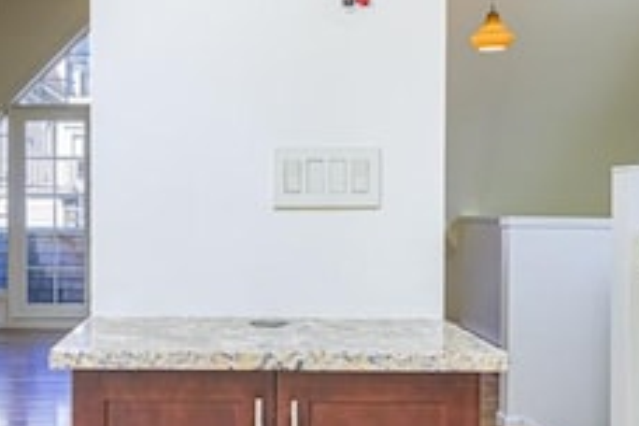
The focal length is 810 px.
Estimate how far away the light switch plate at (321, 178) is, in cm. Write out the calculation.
Edge pixels: (273, 178), (381, 178)
Actual span ≈ 23.0 cm
Span in the image = 381 - 273 = 108 px
Depth = focal length * actual span / span in the image = 810 * 23.0 / 108 = 172.5 cm
